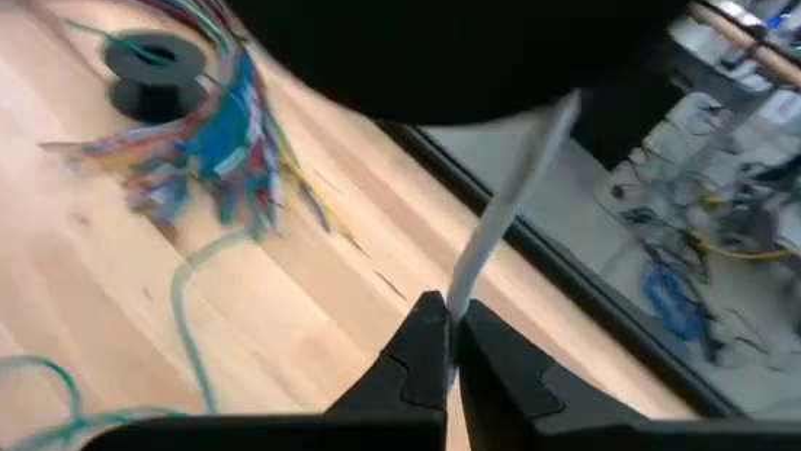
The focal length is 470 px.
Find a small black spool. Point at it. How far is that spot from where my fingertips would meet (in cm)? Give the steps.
Where the fingertips would meet: pixel (455, 315), depth: about 10.9 cm
Small black spool: pixel (156, 92), depth: about 33.0 cm
Forward = object depth - fingertip depth = 33.0 - 10.9 = 22.1 cm
Right of the fingertips: about -19.0 cm
Down from the fingertips: about -11.9 cm
Straight-line distance = sqrt(forward^2 + right^2 + down^2) = sqrt(22.1^2 + (-19.0)^2 + (-11.9)^2) = 31.5 cm
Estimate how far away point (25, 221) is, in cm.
25.6
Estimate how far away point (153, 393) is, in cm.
23.0
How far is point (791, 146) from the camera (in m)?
2.516
